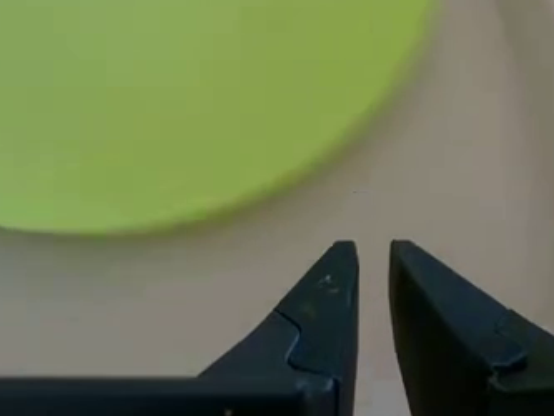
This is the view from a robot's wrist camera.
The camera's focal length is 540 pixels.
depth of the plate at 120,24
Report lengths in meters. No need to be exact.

Approximately 0.21 m

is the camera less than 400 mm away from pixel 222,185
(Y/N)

Y

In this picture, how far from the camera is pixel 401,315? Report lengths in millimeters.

Approximately 91 mm

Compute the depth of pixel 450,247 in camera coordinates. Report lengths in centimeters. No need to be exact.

Approximately 19 cm

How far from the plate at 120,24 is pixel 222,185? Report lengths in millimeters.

Approximately 81 mm

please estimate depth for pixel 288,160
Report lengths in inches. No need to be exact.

Approximately 7 in

